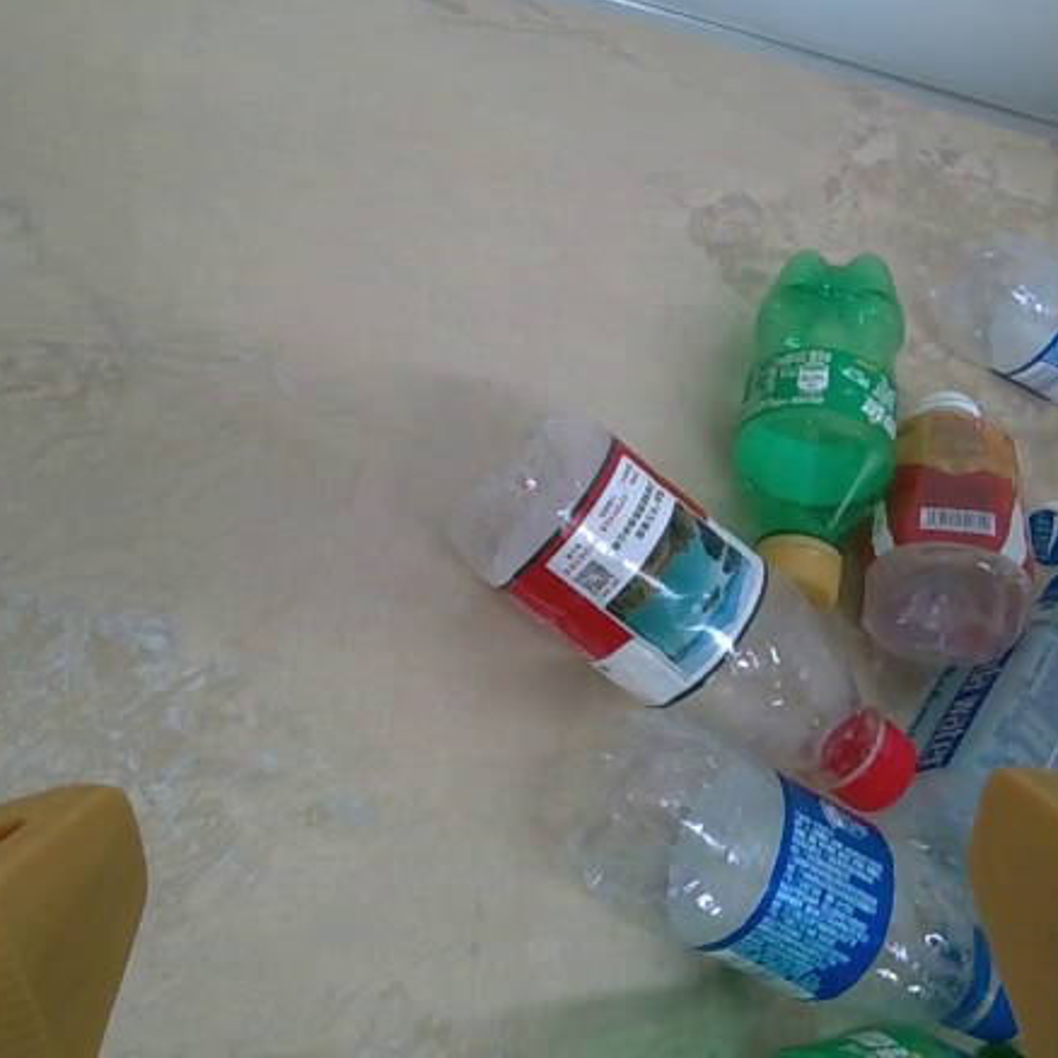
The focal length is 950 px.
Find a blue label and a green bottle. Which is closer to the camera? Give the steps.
Blue label: pixel (815, 936), depth ~ 26.0 cm
Green bottle: pixel (815, 455), depth ~ 35.0 cm
Comparison: 26.0 < 35.0
Closer: blue label
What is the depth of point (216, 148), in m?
0.371
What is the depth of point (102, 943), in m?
0.087
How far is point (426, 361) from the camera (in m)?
0.362
